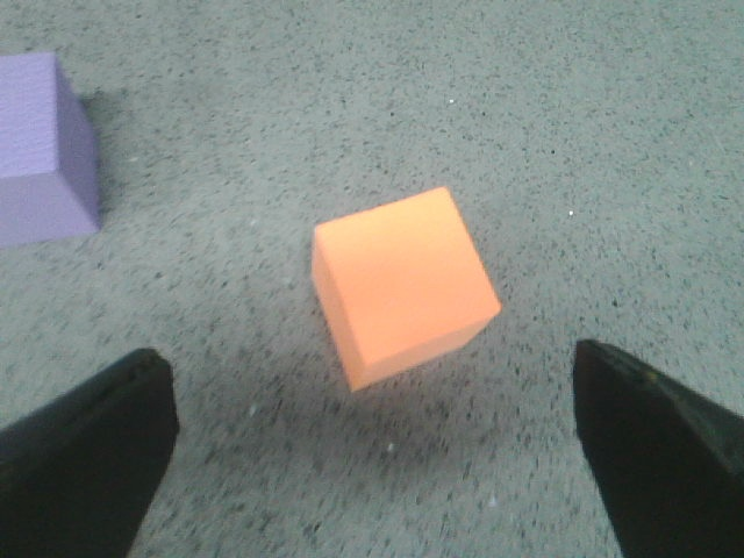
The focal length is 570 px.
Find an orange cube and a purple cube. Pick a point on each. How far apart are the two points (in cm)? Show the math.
Orange cube: at (401, 281), depth ≈ 22.3 cm
Purple cube: at (48, 138), depth ≈ 23.3 cm
Difference across the image ≈ 15.4 cm
Depth difference = 23.3 - 22.3 = 1.0 cm
Straight-line distance = √(difference across the image² + depth difference²) = √(15.4² + 1.0²) = 15.4 cm
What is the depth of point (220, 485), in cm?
24.8
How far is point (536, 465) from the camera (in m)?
0.27
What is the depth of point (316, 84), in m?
0.34
